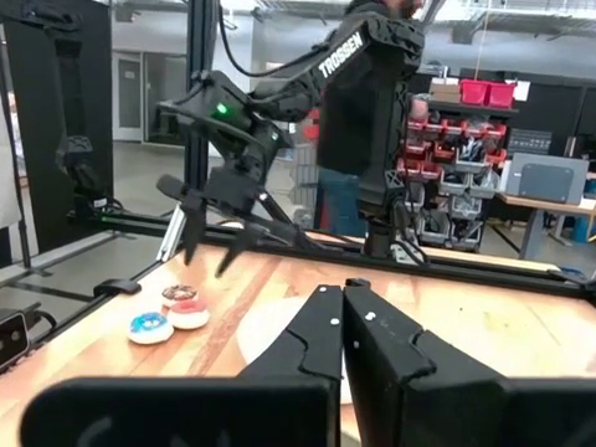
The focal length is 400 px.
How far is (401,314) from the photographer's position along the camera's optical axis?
0.271 ft

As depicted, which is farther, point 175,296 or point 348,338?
point 175,296

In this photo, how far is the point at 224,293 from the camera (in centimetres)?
59.4

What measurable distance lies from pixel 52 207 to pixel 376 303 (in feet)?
10.215

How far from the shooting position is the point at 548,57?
390.4cm

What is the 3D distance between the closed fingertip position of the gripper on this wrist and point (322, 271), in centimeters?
60.3

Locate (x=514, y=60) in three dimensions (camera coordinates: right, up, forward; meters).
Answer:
(2.174, 1.637, 3.994)

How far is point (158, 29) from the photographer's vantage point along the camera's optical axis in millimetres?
4431

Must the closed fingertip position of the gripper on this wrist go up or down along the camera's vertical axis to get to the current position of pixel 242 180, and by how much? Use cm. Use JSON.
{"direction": "up", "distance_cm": 6.8}

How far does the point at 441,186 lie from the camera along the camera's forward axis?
7.051 ft

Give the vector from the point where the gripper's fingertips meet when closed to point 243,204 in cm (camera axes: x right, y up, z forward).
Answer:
(-7.4, 4.1, 35.8)

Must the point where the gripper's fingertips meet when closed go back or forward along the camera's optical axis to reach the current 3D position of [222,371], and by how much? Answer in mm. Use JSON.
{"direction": "forward", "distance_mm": 307}

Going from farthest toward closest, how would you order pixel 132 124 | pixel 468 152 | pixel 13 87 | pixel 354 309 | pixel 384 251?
pixel 132 124
pixel 13 87
pixel 468 152
pixel 384 251
pixel 354 309

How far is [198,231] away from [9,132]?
2576 mm

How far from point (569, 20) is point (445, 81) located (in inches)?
106.05

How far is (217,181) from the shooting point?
45.4cm

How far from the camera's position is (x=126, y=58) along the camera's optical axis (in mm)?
4495

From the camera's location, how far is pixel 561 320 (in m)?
0.593

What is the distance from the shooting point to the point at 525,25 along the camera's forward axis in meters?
3.920

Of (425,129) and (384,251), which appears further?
(425,129)

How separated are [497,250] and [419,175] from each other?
59.11 inches

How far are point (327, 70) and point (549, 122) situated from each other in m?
3.761

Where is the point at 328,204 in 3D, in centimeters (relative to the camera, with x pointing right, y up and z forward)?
(19.9, 12.5, 263.3)

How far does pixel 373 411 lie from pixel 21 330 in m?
0.442

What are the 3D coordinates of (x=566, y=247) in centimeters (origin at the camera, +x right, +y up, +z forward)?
(230.1, -20.8, 339.7)

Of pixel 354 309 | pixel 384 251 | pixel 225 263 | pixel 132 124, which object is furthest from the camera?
pixel 132 124
